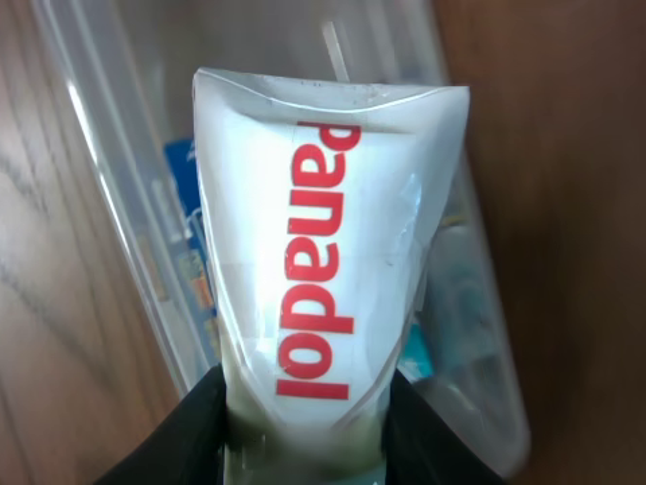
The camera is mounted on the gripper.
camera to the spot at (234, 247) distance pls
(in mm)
76 mm

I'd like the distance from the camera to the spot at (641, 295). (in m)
0.315 m

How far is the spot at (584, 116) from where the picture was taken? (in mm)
291 mm

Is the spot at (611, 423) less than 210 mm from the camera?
No

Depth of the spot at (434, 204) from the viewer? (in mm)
79 mm

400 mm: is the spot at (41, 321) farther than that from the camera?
No

